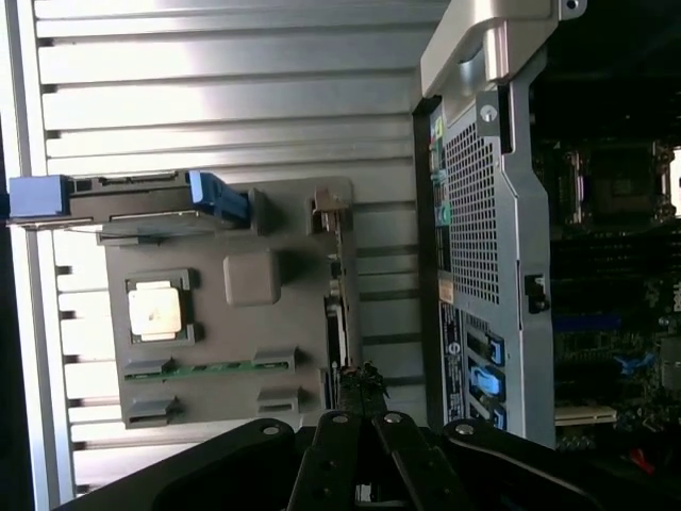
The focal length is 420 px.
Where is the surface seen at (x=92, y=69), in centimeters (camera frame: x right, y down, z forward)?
(-21.9, -16.9, 36.6)

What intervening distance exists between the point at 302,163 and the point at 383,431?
0.30 metres

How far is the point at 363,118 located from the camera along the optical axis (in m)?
0.37

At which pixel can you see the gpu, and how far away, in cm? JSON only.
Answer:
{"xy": [338, 309], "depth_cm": 29.8}

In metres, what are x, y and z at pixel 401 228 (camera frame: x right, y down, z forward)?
(0.056, -0.029, 0.378)

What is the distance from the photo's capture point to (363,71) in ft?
1.22

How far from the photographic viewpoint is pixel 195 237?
0.36 m

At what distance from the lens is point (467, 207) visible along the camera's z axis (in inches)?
11.08

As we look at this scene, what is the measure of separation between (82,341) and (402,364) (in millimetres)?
290

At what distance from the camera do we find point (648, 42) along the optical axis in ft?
0.96

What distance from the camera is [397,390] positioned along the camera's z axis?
0.38m

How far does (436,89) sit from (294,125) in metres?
0.13

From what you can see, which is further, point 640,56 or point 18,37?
point 18,37

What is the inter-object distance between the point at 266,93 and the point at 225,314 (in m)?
0.20

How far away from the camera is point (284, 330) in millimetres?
373

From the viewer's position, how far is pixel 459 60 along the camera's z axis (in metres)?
0.25

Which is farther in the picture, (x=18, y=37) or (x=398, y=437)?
(x=18, y=37)
